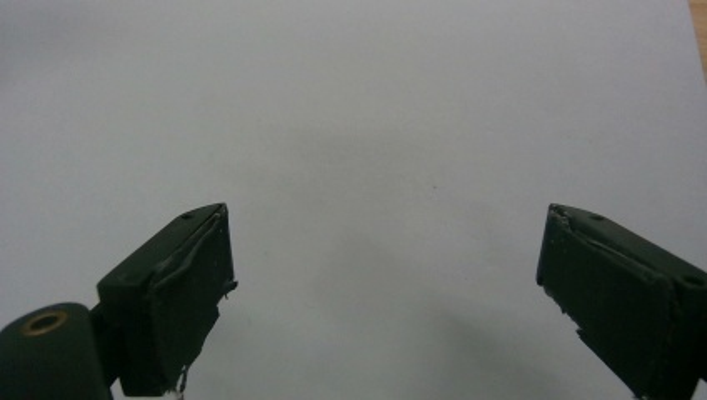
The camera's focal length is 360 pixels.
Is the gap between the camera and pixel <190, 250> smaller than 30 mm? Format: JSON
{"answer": false}
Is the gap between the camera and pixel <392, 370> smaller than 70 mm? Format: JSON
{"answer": false}
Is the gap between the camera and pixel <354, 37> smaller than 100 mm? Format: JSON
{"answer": false}
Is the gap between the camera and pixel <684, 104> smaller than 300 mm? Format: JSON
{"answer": true}
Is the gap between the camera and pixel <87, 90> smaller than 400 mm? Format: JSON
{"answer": true}
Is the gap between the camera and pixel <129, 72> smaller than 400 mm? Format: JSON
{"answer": true}
